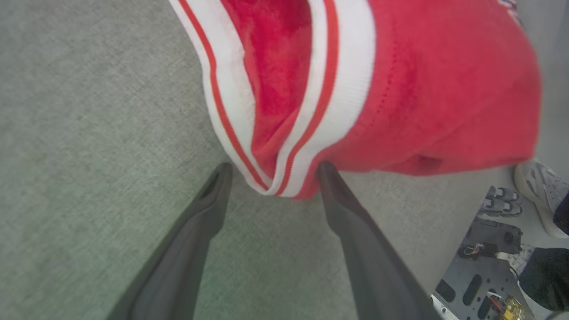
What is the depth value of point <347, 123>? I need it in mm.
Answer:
71 mm.
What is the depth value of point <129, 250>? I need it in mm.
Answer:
91 mm.
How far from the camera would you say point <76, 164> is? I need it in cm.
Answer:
9.0 cm.
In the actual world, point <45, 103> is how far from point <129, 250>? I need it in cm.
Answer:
7.5 cm.
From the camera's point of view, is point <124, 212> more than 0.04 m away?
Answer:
Yes.
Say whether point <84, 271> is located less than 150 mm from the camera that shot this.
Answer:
Yes.
